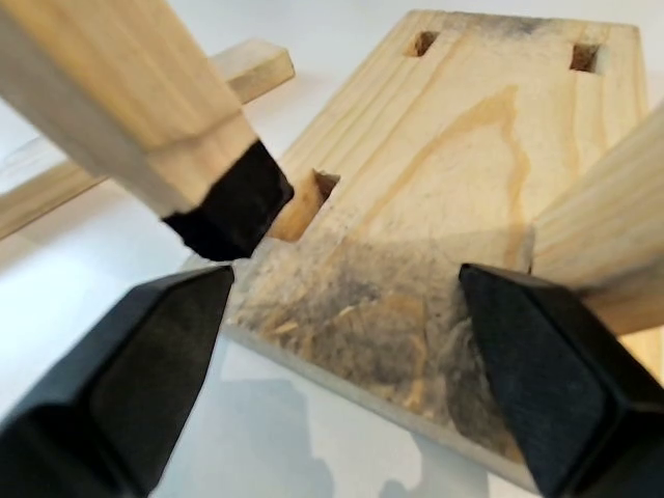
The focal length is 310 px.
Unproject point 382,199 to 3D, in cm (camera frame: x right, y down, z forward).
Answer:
(1.8, -2.5, 12.2)

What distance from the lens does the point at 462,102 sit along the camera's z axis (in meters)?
0.146

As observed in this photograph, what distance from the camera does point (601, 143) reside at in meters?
0.119

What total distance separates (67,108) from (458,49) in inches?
7.26

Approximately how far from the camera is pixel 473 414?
0.081m

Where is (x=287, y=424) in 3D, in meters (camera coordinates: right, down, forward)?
(-0.017, 0.055, 0.108)

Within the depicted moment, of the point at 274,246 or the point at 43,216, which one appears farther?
the point at 43,216

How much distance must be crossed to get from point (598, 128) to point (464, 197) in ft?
0.208

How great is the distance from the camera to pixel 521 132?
5.05 inches

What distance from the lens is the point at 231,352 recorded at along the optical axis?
0.401 feet

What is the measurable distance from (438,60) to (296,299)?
154 mm

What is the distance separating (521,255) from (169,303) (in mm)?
101

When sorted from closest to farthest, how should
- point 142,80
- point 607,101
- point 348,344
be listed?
1. point 142,80
2. point 348,344
3. point 607,101

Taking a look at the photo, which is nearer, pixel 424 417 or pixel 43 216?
pixel 424 417

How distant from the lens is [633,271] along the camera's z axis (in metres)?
0.064

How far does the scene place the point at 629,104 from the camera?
123 millimetres

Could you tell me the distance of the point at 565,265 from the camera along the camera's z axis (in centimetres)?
7.8

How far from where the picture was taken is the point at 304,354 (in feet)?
0.307

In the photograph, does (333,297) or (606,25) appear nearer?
(333,297)

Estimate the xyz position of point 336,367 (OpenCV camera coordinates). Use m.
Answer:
(0.000, 0.030, 0.090)

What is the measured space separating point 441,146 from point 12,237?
24.0cm

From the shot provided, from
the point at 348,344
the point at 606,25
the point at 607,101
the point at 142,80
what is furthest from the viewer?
the point at 606,25

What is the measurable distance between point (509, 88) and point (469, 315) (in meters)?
0.118
